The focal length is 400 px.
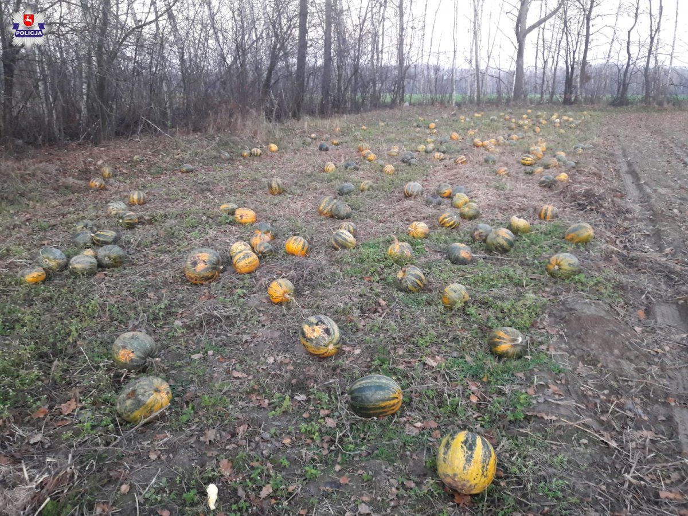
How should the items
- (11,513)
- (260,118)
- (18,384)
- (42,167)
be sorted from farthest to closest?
(260,118) > (42,167) > (18,384) > (11,513)

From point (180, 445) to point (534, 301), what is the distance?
3926 mm

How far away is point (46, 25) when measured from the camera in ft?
29.9

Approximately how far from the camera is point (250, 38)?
16.6 meters

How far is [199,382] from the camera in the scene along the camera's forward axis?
365 centimetres

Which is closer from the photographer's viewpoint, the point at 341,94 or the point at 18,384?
the point at 18,384

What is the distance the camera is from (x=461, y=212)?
7289 mm

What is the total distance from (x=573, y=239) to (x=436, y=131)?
37.7ft

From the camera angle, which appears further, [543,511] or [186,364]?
[186,364]

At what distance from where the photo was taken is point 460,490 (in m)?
2.72

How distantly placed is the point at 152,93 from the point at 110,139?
2202mm

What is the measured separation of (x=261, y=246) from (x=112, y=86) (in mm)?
9574

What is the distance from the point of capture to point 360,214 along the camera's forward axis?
762cm

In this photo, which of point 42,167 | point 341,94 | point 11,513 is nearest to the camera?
point 11,513

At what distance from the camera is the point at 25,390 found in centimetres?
340

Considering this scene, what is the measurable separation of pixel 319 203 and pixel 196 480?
597 cm

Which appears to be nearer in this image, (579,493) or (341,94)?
(579,493)

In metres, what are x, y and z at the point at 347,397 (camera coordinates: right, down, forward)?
(0.03, 1.20, 3.50)

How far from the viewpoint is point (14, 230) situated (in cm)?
654

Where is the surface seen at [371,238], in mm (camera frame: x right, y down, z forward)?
(447, -318, 6484)

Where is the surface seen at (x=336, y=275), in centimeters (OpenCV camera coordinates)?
(-10, 23, 532)

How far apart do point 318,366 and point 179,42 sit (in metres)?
13.9

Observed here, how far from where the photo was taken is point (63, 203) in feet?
26.1
